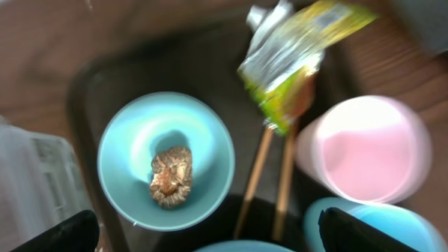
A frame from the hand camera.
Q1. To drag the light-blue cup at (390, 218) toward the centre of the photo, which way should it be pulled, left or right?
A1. Left

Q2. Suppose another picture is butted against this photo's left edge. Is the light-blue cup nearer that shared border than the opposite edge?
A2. No

